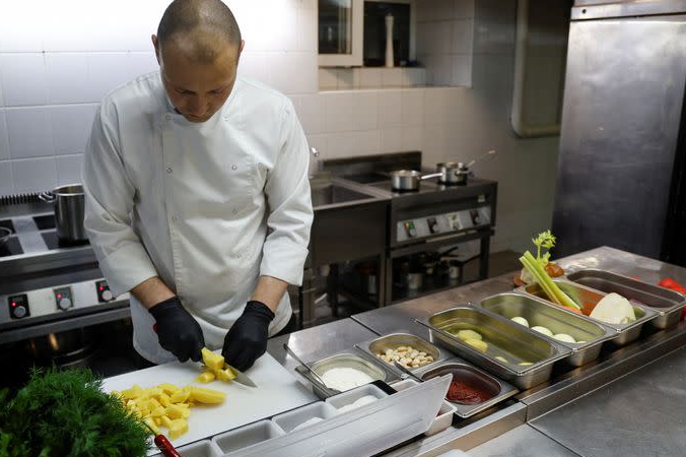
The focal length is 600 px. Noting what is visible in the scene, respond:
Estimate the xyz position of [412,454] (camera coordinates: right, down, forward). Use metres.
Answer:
(0.13, 0.43, 1.14)

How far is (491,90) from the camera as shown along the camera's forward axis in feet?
14.3

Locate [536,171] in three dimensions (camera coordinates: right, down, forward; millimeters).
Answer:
(1544, -459, 4843)

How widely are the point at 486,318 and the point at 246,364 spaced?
686 mm

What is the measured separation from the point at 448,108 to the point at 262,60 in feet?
4.83

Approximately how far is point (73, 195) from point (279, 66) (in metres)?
1.45

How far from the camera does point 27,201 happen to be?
2.73 m

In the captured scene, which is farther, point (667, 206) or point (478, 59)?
point (478, 59)

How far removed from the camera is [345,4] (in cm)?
375

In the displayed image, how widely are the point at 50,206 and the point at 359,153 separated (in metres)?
1.84

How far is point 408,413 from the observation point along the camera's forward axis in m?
1.08

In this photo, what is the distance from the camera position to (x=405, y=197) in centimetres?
322

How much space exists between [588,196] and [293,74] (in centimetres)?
181

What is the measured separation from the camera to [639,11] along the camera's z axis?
3.08 metres

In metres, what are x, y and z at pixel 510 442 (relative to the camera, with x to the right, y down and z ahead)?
(0.35, 0.44, 1.24)

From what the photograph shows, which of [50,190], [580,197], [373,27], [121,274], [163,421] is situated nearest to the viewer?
[163,421]

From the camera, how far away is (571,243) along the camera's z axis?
3585 millimetres

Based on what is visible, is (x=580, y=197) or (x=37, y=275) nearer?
(x=37, y=275)

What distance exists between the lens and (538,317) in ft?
5.68

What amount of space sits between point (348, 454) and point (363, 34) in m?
3.49

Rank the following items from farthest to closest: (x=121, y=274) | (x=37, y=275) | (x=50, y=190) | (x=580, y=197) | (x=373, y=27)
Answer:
1. (x=373, y=27)
2. (x=580, y=197)
3. (x=50, y=190)
4. (x=37, y=275)
5. (x=121, y=274)

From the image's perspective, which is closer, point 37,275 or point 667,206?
point 37,275

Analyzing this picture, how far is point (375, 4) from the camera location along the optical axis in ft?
13.6
